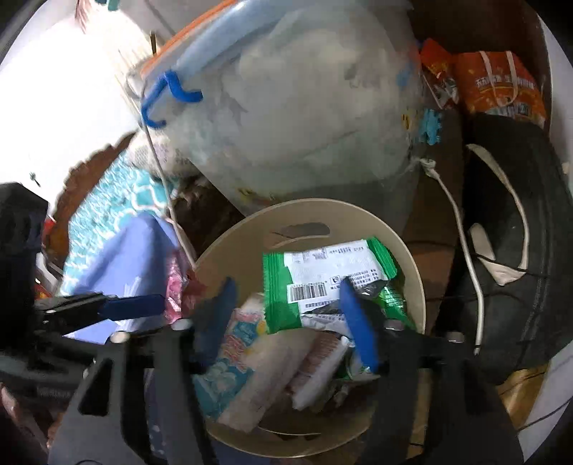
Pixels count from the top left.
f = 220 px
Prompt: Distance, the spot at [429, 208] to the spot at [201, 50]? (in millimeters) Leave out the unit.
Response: 425

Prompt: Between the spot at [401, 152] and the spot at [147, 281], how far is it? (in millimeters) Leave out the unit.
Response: 334

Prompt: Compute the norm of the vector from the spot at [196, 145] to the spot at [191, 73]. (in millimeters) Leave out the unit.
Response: 168

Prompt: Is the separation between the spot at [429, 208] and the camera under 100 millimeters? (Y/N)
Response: N

